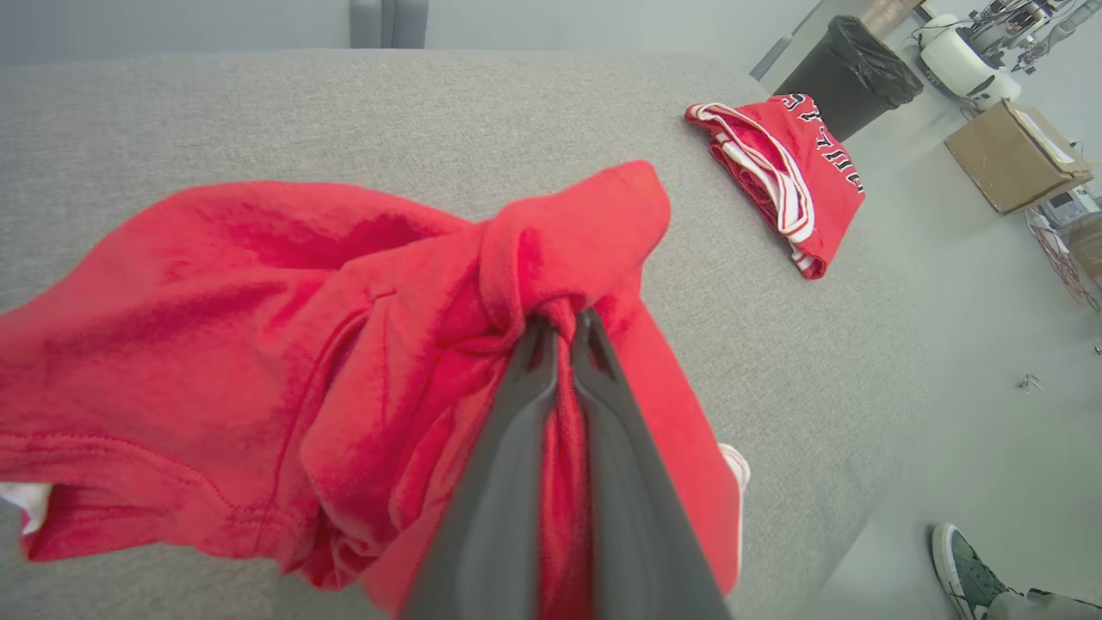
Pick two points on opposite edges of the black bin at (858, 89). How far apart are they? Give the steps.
True size ≈ 23.7 cm
Edges: (810, 51), (885, 110)
Size in pixels = √((885 − 810)² + (110 − 51)²) = 95 px
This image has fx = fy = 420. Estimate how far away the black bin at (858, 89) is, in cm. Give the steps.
Depth = focal length × true size ÷ size in pixels = 420 × 23.7 ÷ 95 = 104.8 cm
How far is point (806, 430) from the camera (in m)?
0.303
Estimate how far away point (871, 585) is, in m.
0.724
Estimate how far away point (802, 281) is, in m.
0.369
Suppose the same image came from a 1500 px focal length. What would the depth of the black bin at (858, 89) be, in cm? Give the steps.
Depth = focal length × true size ÷ size in pixels = 1500 × 23.7 ÷ 95 = 374.2 cm
